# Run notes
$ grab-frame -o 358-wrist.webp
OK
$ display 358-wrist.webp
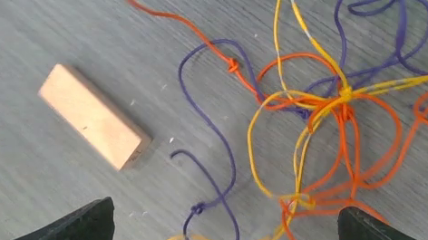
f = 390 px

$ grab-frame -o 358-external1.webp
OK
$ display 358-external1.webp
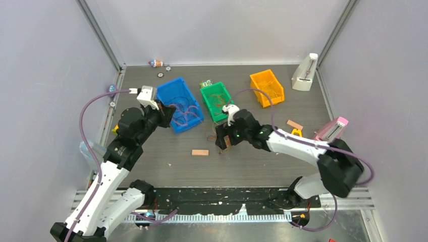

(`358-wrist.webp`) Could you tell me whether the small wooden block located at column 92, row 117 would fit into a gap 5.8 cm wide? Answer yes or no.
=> yes
